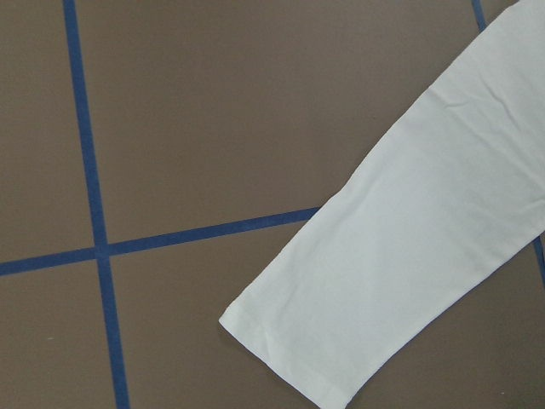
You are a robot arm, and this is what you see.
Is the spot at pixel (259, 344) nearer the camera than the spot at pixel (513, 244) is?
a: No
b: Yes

b

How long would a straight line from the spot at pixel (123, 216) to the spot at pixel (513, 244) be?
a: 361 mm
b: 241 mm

a

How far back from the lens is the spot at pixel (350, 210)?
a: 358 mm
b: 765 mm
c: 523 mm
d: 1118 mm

a

